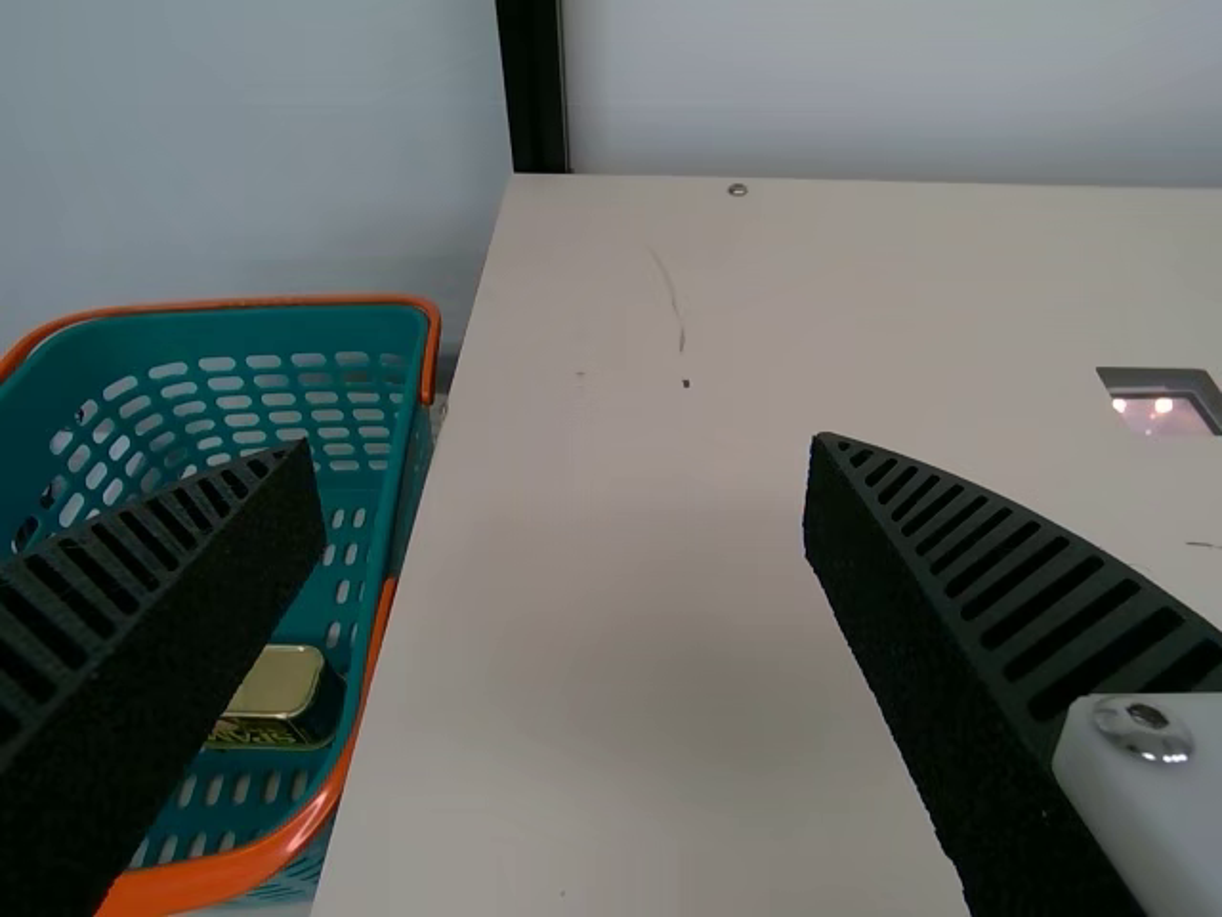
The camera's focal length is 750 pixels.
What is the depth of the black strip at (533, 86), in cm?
51.8
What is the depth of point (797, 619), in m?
0.313
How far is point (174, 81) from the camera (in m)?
0.558
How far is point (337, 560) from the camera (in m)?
0.596
